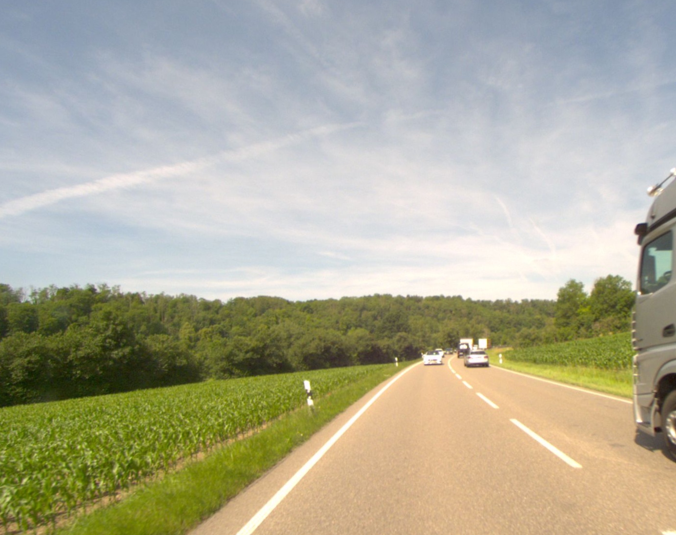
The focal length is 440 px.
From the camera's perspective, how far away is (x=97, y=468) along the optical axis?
839cm

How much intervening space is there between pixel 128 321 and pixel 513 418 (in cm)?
7016

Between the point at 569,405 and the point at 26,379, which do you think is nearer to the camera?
the point at 569,405

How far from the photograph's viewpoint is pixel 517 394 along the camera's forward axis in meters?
14.1

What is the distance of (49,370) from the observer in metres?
61.8

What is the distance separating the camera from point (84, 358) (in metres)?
65.0

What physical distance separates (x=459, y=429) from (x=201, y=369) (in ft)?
251

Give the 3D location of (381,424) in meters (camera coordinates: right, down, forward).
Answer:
(1.02, 3.56, 9.69)

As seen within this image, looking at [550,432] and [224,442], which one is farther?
[224,442]

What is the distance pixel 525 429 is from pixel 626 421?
7.87 ft

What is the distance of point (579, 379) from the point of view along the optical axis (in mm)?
17535

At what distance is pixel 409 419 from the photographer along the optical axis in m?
10.1

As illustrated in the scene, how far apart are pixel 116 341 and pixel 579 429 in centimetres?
6977

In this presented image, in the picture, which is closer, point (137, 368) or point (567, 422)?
point (567, 422)

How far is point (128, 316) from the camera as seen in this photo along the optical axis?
70.6m

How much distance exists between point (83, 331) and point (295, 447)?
220ft

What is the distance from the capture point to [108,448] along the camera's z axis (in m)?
11.0

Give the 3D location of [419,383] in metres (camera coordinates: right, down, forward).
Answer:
(3.99, 5.48, 20.35)

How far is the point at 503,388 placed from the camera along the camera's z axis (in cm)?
1645

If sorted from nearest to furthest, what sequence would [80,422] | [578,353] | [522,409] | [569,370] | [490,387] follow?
[522,409], [490,387], [80,422], [569,370], [578,353]

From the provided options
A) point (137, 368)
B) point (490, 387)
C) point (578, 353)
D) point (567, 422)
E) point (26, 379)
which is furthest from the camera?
point (137, 368)

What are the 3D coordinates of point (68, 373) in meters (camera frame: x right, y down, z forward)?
(-34.61, 14.39, 64.23)

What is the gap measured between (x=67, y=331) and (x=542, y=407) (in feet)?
235
